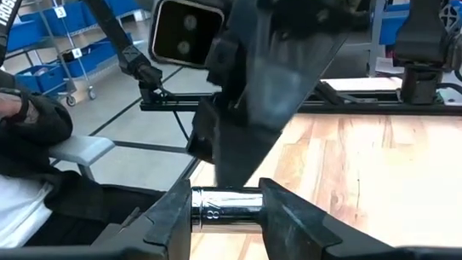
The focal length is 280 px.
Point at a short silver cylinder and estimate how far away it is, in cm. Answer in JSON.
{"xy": [225, 208], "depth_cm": 9.2}
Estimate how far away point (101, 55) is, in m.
3.778
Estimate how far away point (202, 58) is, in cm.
18.9
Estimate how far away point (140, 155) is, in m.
2.152
